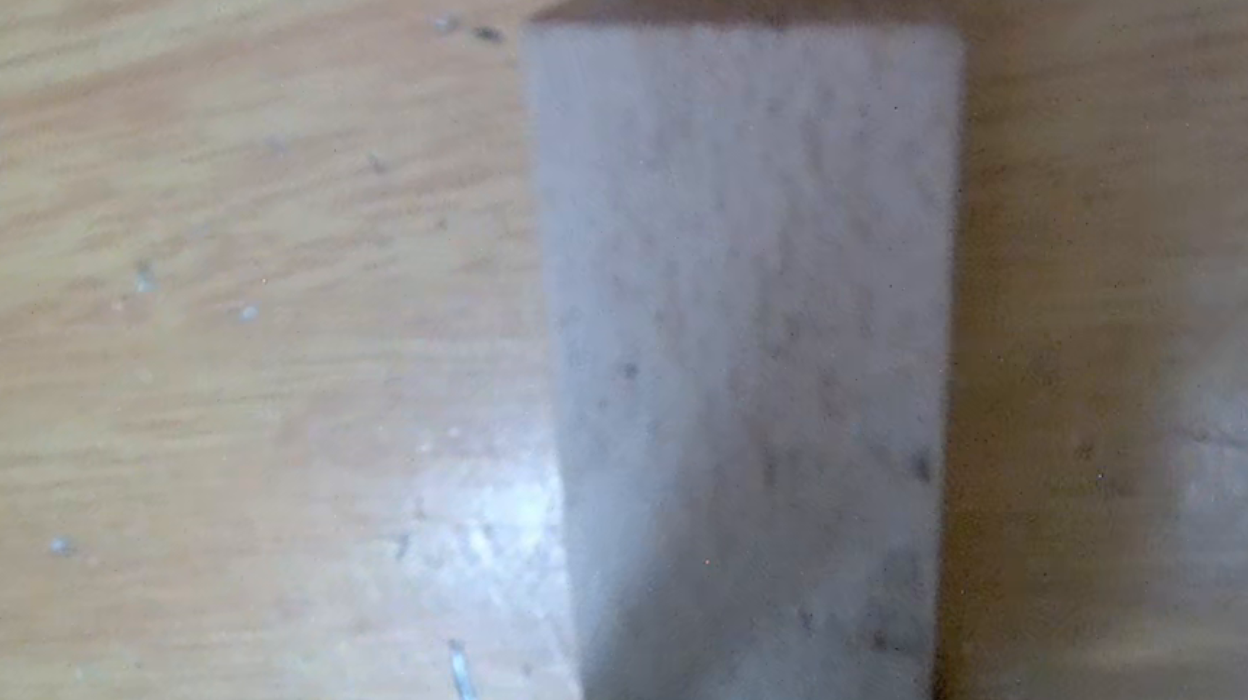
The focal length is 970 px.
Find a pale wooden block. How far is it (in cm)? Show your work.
Pixel: (778, 407)
Endpoints: (565, 509), (938, 519)
Apparent span = sqrt((938 - 565)^2 + (519 - 509)^2) = 373 px
Actual span ≈ 2.8 cm
Depth = focal length * actual span / apparent span = 970 * 2.8 / 373 = 7.3 cm
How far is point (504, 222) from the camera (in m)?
0.082
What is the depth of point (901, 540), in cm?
7.3
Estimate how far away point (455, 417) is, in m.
0.089
